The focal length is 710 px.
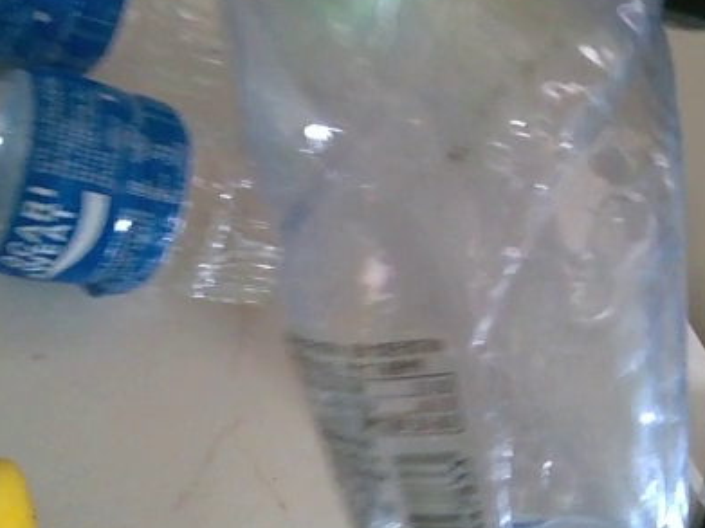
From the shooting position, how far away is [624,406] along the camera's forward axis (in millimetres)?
89

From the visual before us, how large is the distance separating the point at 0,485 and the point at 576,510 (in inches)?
2.85

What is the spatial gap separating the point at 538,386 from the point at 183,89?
9.52 inches

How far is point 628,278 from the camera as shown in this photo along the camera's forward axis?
8.6cm

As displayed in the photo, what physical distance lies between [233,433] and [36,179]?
0.396 feet

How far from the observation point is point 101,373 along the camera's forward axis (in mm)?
239

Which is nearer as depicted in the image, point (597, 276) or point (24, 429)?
point (597, 276)

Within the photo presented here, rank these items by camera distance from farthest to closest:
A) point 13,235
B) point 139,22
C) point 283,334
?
1. point 283,334
2. point 139,22
3. point 13,235

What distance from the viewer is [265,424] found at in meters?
0.274

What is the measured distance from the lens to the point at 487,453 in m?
0.084

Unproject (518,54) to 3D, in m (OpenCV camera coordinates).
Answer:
(0.018, -0.023, 0.077)

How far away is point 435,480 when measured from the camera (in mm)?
86

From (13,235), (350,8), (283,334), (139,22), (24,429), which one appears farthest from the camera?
(283,334)

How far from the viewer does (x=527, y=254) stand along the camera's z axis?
0.082m

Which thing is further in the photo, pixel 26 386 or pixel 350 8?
pixel 26 386

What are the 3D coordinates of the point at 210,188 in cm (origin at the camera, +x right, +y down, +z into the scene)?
(-6.0, -3.2, 29.9)

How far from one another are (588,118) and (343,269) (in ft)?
0.110

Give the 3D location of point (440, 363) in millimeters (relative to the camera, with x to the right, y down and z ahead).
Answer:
(10, 11, 80)

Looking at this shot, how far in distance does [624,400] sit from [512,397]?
0.053 ft

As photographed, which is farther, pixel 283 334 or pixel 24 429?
pixel 283 334

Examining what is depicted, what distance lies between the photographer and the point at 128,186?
0.200 metres

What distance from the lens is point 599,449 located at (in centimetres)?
8.9

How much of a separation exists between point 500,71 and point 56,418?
0.195 metres
